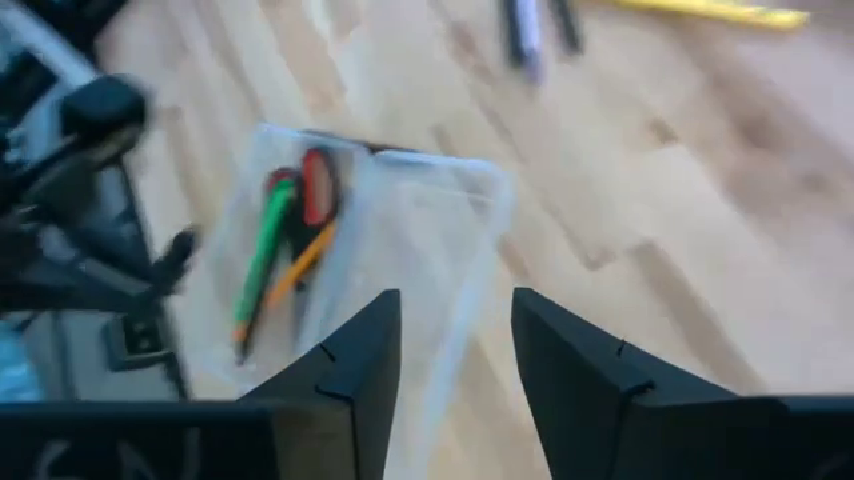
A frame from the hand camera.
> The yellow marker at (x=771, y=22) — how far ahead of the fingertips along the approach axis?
about 0.184 meters
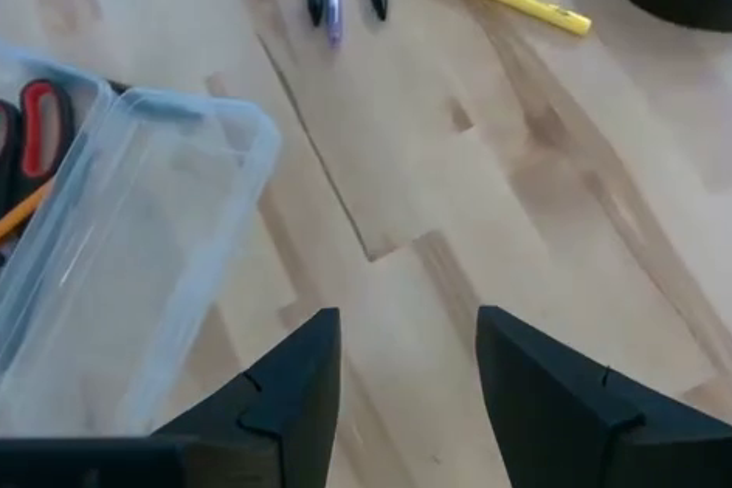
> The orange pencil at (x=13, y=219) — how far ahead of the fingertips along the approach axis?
about 0.192 meters
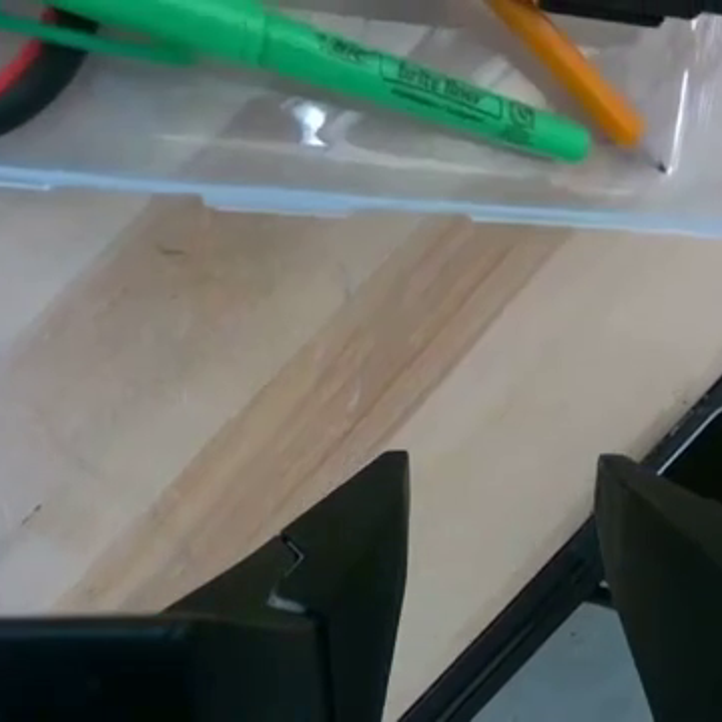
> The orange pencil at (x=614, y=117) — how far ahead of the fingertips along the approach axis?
about 0.070 meters
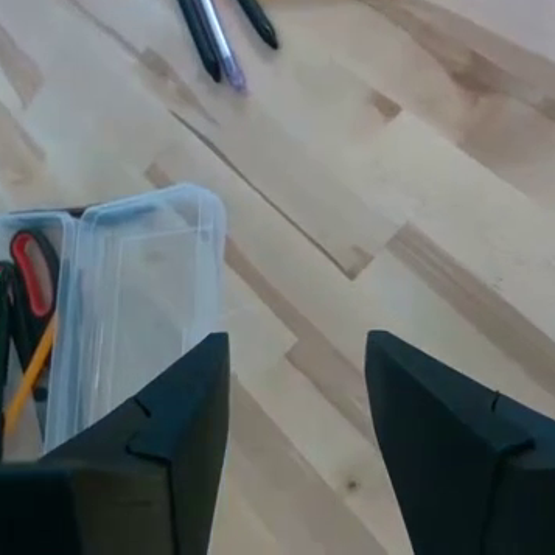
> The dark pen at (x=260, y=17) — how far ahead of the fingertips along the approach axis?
about 0.251 meters
